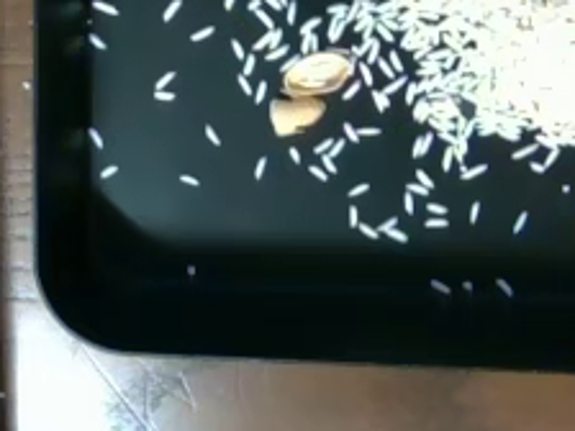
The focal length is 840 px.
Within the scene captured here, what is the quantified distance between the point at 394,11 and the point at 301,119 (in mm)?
38

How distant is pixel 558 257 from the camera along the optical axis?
0.880ft

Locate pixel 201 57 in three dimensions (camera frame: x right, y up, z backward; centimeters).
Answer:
(-2.6, 4.6, -24.5)

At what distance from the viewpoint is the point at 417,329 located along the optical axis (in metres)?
0.26

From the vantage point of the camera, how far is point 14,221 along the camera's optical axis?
25.0cm

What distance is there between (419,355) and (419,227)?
40 millimetres

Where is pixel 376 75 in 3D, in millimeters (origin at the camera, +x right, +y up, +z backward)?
(23, 39, -252)

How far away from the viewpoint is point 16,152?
0.808ft

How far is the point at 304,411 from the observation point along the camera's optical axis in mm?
272

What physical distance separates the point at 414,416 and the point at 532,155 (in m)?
0.09

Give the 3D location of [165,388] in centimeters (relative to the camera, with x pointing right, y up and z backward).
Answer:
(-3.9, -5.6, -26.5)

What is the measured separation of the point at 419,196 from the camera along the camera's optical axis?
260 mm

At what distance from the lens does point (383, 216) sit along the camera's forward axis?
0.26 meters

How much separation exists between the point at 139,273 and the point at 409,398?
0.09 meters

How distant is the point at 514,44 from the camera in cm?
25.4

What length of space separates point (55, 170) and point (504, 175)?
130 millimetres

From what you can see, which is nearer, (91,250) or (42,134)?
(42,134)

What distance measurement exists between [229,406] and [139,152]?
87 millimetres

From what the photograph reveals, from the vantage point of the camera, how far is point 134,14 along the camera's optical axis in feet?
0.79
